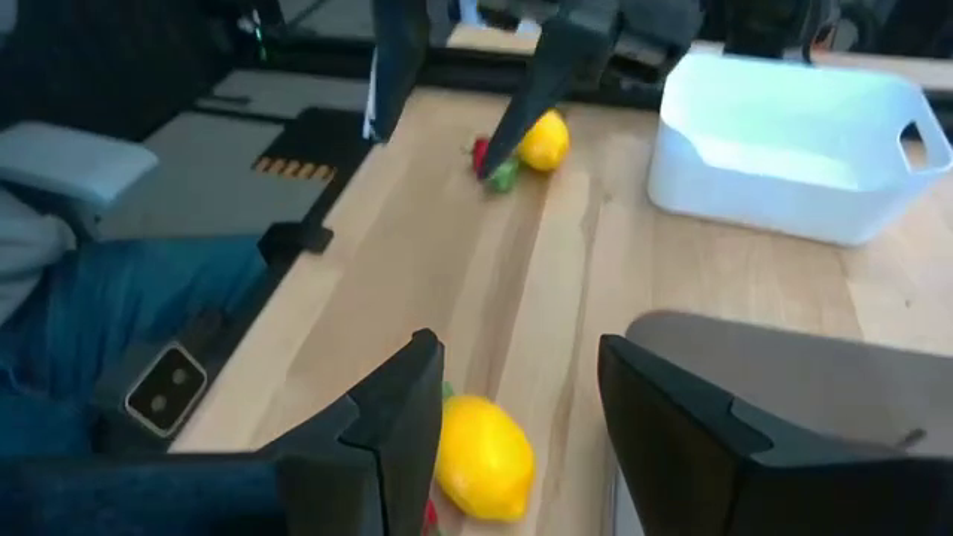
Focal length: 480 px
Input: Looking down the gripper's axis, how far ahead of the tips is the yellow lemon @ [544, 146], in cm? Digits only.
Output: 34.5
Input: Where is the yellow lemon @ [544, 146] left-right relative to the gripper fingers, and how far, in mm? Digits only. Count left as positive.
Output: -46
